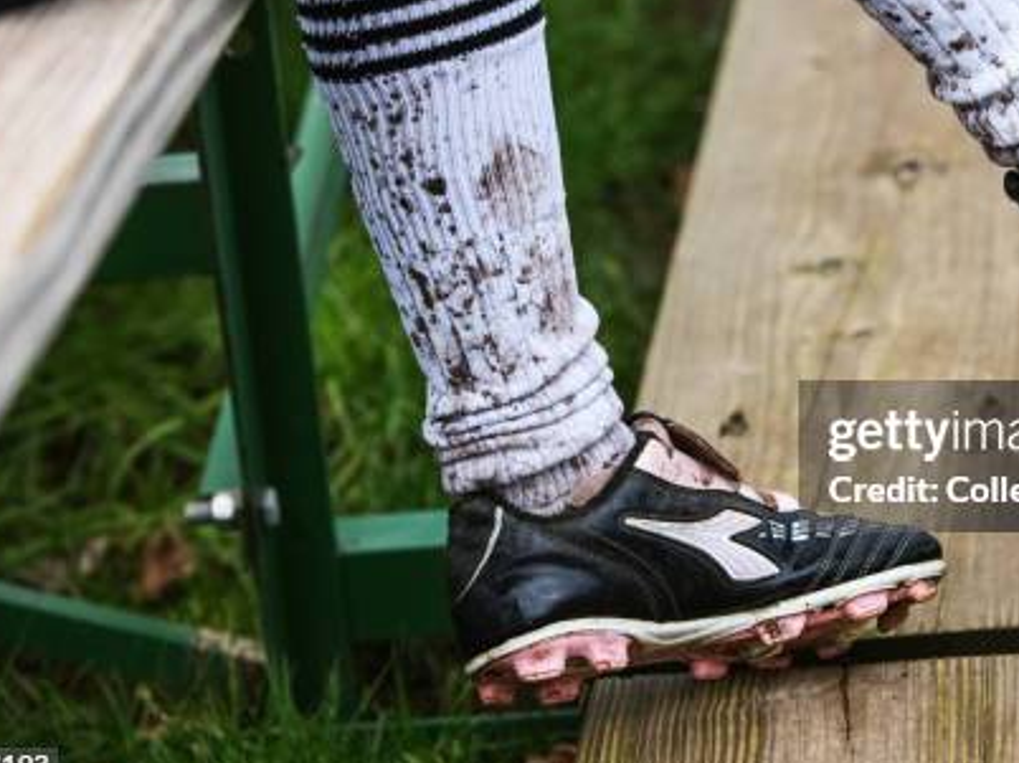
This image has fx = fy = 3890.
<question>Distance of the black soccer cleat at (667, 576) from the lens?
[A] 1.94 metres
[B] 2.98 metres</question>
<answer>A</answer>
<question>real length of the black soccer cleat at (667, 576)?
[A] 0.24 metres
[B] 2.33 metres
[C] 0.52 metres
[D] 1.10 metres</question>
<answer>A</answer>
